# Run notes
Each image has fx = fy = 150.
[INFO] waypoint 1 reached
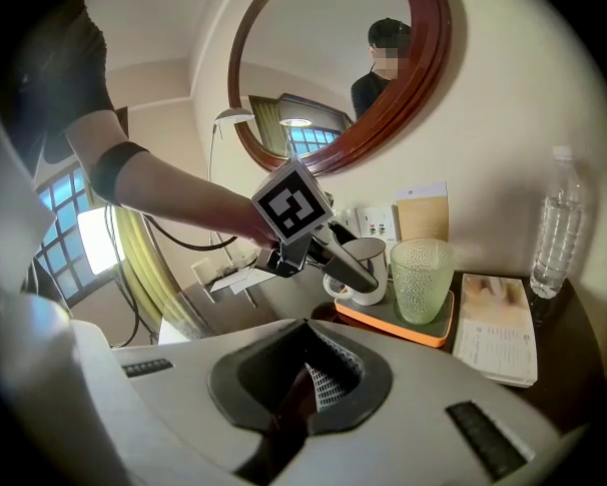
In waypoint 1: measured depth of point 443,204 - 21 cm
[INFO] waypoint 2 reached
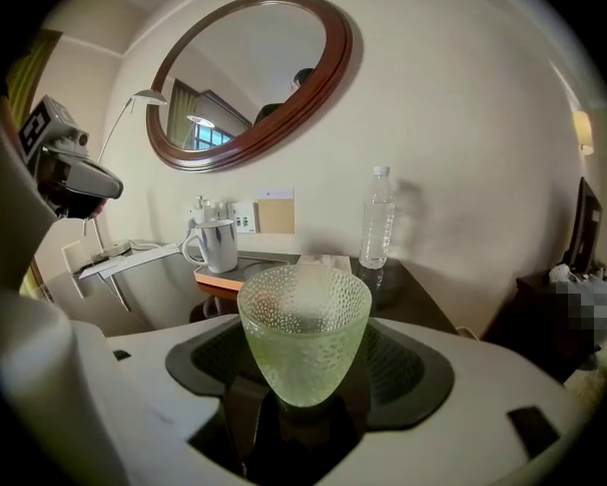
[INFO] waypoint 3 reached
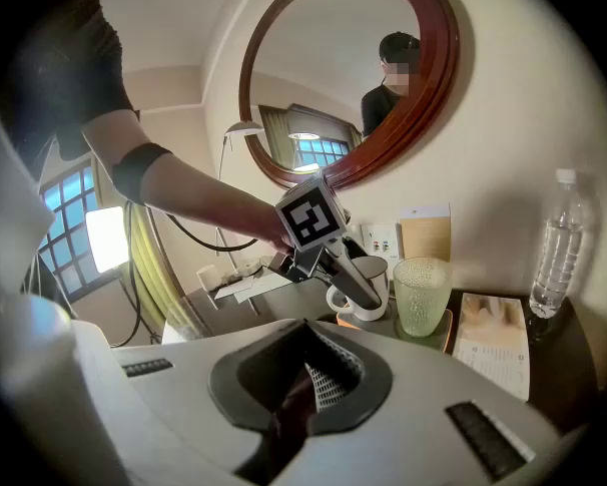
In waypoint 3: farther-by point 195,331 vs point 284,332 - 25 cm
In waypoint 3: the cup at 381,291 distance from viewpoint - 20 cm
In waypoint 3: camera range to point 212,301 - 49 cm
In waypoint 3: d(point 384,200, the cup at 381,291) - 20 cm
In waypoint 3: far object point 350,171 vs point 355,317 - point 350,171
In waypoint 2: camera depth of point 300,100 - 28 cm
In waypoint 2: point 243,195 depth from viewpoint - 40 cm
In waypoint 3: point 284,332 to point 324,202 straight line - 12 cm
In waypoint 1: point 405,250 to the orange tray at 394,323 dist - 10 cm
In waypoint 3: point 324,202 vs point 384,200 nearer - point 324,202
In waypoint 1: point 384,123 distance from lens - 21 cm
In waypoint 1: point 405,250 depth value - 18 cm
